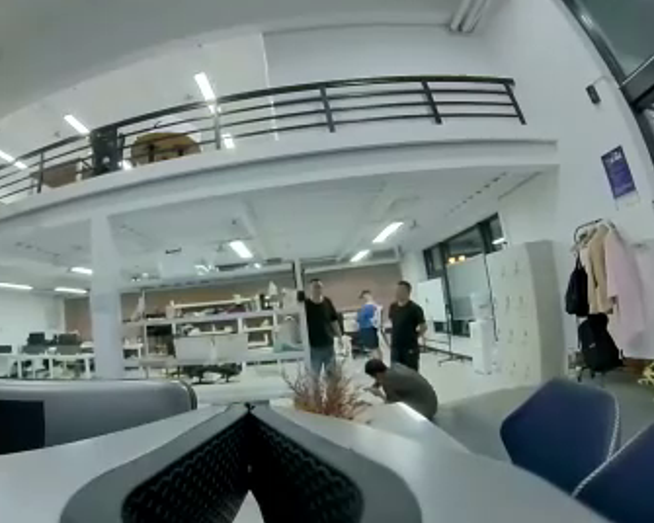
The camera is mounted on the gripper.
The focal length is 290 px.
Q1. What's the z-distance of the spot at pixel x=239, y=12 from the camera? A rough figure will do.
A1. around 309 cm

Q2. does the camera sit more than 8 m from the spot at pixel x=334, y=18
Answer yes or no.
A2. no

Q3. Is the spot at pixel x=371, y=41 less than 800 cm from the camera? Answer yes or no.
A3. yes

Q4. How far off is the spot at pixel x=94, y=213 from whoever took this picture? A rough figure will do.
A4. around 250 cm

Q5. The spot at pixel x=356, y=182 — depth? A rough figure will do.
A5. around 307 cm

